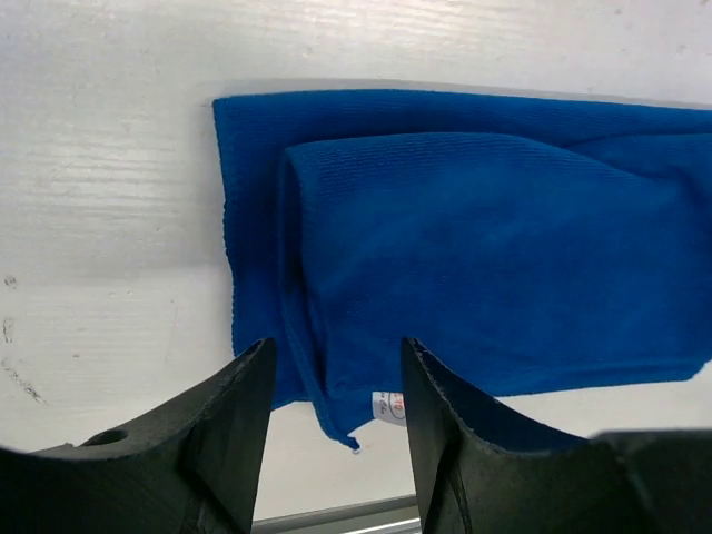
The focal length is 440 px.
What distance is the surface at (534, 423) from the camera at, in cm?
7.7cm
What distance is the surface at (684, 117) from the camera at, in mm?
205mm
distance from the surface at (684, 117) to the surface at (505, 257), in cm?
10.9cm
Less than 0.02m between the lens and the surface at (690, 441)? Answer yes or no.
no
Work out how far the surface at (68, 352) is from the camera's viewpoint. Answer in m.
0.181m
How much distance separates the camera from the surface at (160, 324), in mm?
187mm
